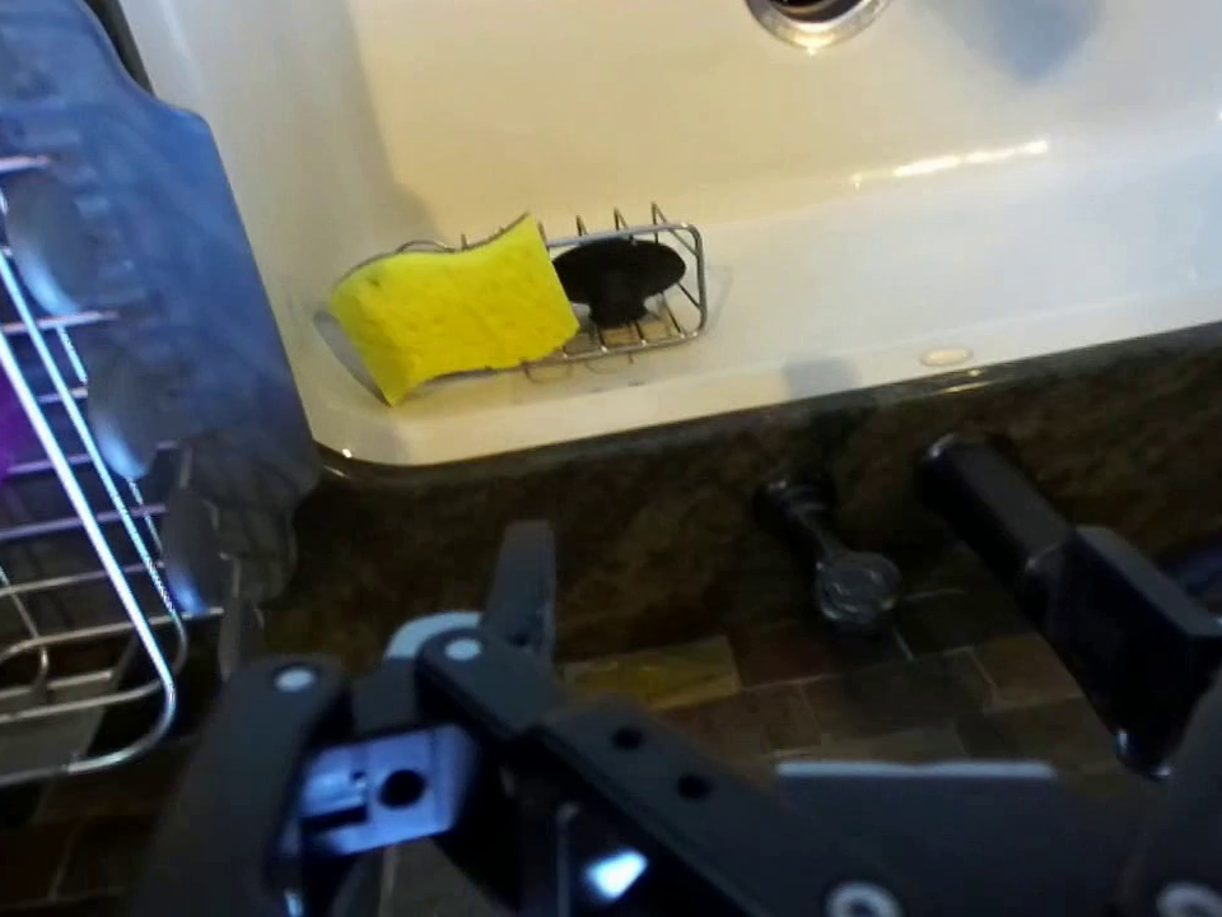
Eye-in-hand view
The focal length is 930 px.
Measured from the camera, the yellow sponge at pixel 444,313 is 50.0 cm away.
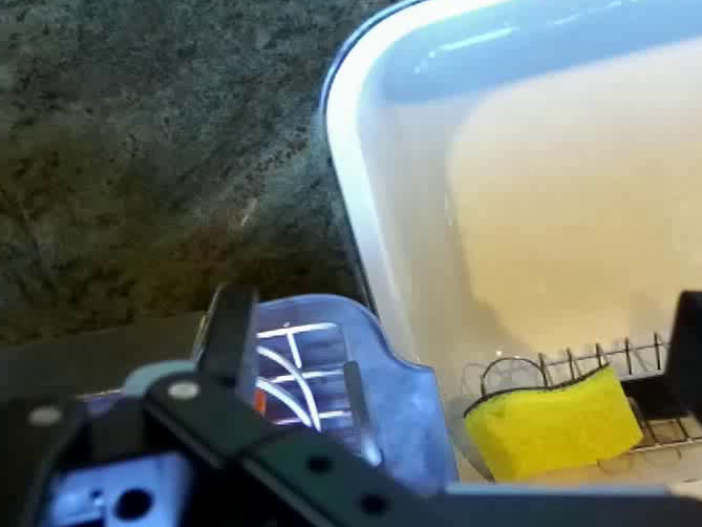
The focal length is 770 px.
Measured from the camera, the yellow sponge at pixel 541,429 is 57.3 cm away.
